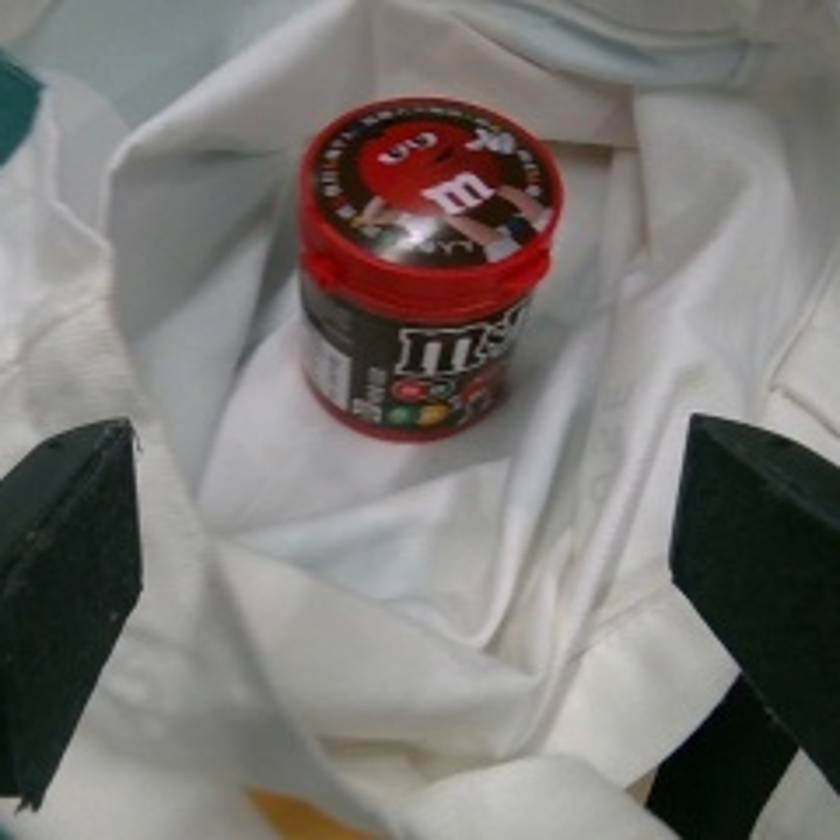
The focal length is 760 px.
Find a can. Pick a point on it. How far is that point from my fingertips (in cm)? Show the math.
Where the fingertips would meet: pixel (394, 470), depth ≈ 11.4 cm
Can: pixel (428, 183), depth ≈ 17.8 cm
Forward = object depth − fingertip depth = 17.8 − 11.4 = 6.4 cm
Right of the fingertips ≈ 1.4 cm
Down from the fingertips ≈ -6.3 cm
Distance = √(forward² + right² + down²) = √(6.4² + 1.4² + (-6.3)²) = 9.1 cm
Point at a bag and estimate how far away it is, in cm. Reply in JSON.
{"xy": [418, 656], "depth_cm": 14.3}
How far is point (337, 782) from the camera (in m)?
0.13
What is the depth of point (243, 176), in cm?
23.5
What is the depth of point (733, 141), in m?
0.22
